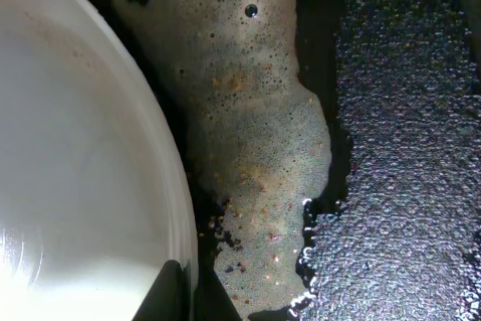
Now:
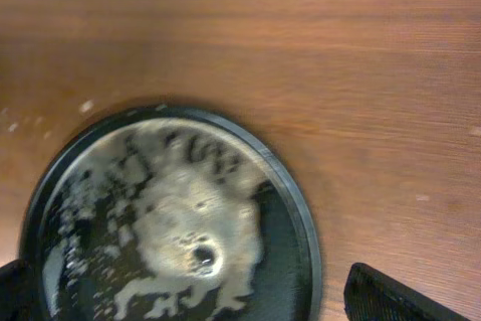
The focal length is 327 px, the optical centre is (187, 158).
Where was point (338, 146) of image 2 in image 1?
out of view
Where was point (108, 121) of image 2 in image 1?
out of view
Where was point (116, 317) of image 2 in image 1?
out of view
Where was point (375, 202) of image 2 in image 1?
out of view
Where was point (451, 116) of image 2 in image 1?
out of view
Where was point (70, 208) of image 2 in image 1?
out of view
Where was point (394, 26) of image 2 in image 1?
out of view
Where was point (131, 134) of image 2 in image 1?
out of view
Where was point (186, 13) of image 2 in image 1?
out of view
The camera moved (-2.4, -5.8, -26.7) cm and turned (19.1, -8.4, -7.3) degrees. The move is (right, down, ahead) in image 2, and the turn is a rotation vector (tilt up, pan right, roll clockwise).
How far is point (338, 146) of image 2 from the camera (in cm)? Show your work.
Match in image 1: out of view, so can't triangulate
Depth ≈ 34.4 cm
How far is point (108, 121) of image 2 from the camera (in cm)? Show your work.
Match in image 1: out of view, so can't triangulate
Depth ≈ 40.9 cm
